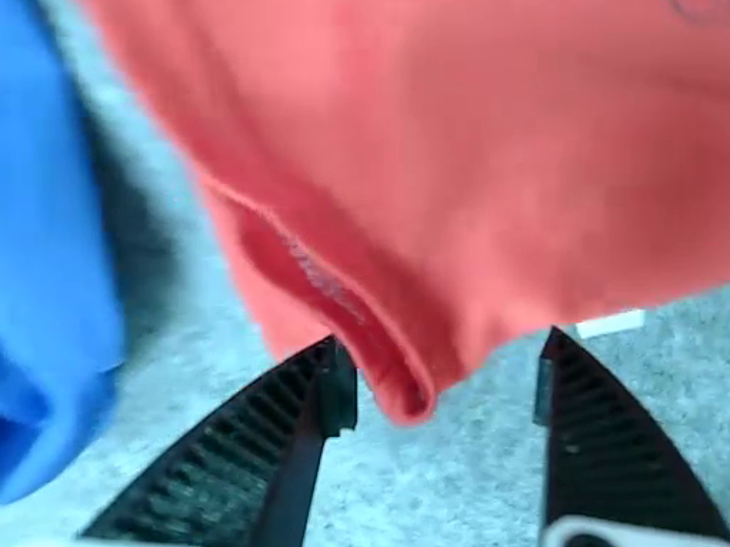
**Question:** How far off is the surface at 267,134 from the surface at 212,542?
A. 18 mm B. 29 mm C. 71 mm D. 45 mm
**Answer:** C.

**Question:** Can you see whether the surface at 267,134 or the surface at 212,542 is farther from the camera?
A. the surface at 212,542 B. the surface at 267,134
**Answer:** B.

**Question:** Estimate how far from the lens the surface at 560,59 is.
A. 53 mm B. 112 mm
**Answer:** B.

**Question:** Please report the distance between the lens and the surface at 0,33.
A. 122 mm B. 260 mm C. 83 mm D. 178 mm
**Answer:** A.

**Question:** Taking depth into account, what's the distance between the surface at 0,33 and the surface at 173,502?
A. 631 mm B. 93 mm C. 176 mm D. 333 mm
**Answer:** B.

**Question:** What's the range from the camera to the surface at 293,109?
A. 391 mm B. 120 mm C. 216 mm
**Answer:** B.

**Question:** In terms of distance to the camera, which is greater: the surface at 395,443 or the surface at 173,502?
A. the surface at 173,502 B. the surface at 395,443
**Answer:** B.

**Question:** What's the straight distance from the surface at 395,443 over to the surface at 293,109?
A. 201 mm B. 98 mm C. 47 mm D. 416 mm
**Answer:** B.

